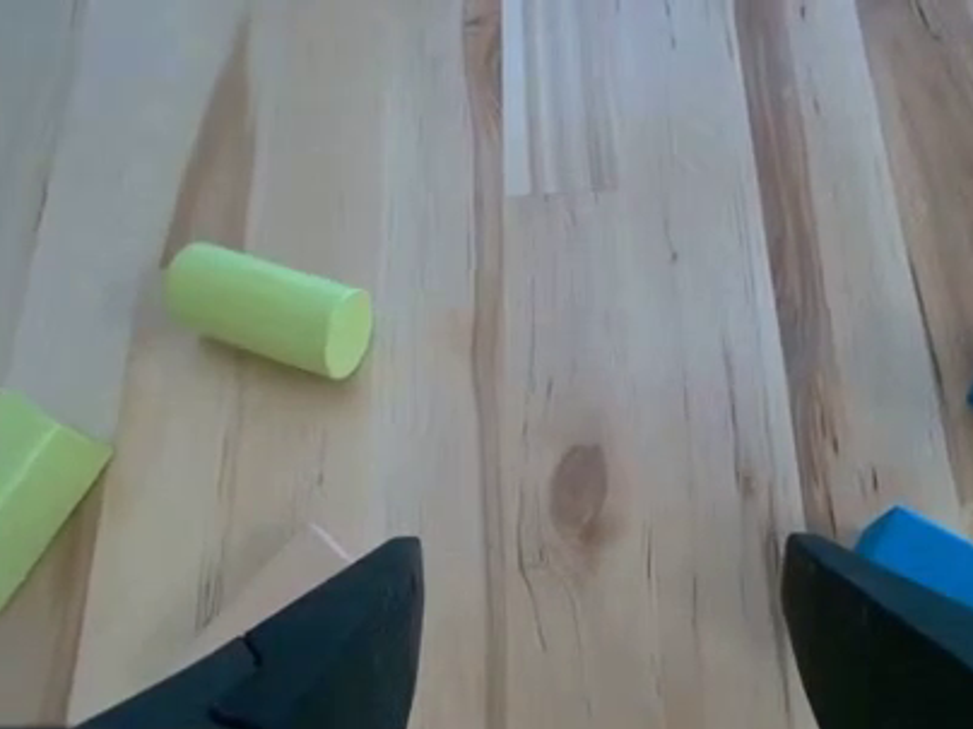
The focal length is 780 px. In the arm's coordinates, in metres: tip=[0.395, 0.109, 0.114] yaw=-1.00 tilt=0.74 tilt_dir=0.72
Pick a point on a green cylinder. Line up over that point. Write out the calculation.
Green cylinder: pixel (270, 309)
Spot straight below the gripper: (631, 657)
Gap right in the image: about -0.107 m
Gap up in the image: about 0.101 m
Image right, in the arm's axes = (cos(yaw), sin(yaw)) = (cos(-1.00), sin(-1.00)) = (0.540, -0.841)
Image up, in the arm's axes = (-sin(yaw), cos(yaw)) = (0.841, 0.540)
Move = gap right * image right + gap up * image up = -0.107 * (0.540, -0.841) + 0.101 * (0.841, 0.540) = (0.027, 0.145) m
Target = tip + move = (0.395, 0.109) + (0.027, 0.145) = (0.422, 0.254) m
Length of the move = sqrt(0.027^2 + 0.145^2) = 0.147 m
Lined up to begin with (within 0.02 m)? 0.147 >= 0.02, so no
